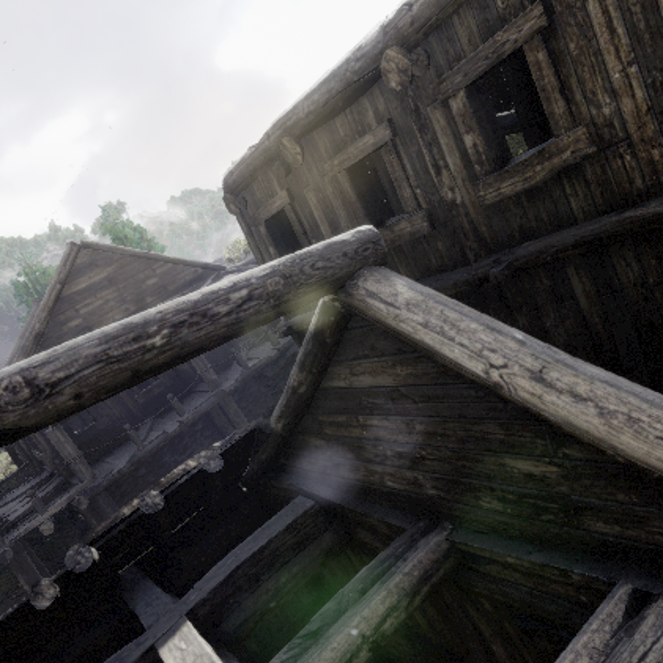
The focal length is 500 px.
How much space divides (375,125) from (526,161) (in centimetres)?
210

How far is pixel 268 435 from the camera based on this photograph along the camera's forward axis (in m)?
6.62

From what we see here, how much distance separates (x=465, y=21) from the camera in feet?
17.6

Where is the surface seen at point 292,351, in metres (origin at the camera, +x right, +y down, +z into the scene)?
(-1.39, 0.76, 17.35)

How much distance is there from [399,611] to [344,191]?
5.57m

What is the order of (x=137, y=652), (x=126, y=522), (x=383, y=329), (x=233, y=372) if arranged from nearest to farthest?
(x=383, y=329) < (x=137, y=652) < (x=126, y=522) < (x=233, y=372)

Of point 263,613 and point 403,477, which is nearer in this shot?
point 403,477

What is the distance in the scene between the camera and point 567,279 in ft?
18.8

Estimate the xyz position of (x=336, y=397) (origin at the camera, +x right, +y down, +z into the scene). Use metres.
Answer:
(0.04, 0.73, 5.37)

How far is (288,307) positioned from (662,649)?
326 cm

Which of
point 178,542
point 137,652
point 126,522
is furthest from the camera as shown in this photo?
point 178,542

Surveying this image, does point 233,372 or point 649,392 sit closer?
point 649,392

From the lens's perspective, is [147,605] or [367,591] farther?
[147,605]

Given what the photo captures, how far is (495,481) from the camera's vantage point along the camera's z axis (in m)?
4.03

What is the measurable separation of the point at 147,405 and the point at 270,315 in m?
14.1

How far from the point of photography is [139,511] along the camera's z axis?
571 centimetres

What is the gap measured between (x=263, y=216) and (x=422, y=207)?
3358mm

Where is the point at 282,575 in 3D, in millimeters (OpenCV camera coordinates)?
(-599, 2966, 5831)

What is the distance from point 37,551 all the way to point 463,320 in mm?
18564

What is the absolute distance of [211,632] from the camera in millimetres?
5295

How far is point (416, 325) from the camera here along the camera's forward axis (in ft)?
12.7

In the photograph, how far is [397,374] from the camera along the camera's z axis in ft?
14.6

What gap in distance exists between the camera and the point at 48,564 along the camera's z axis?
15463mm
